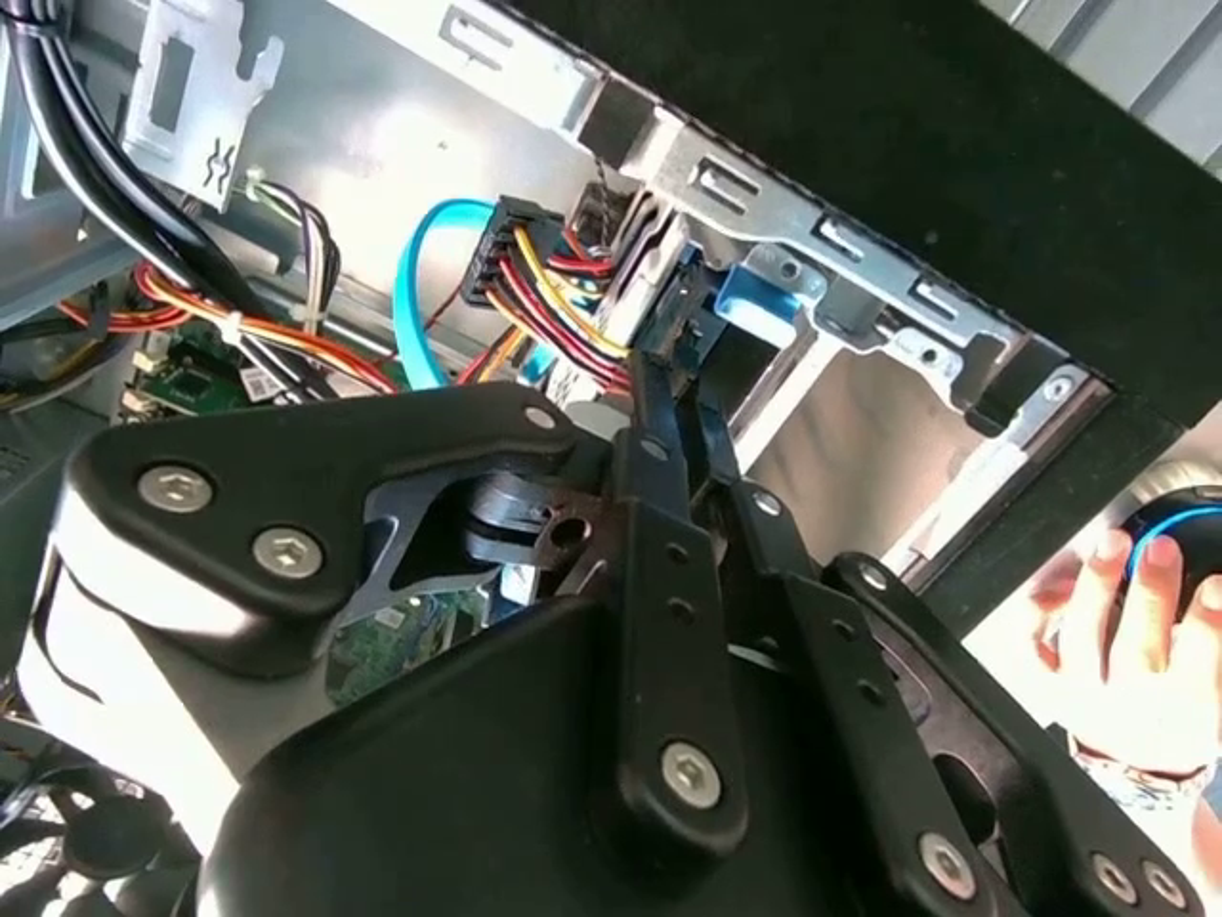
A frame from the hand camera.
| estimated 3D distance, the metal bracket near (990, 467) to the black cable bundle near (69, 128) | 8.4 inches |
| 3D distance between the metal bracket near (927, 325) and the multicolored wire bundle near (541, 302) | 3.4 inches |
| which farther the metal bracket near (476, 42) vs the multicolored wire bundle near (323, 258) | The multicolored wire bundle |
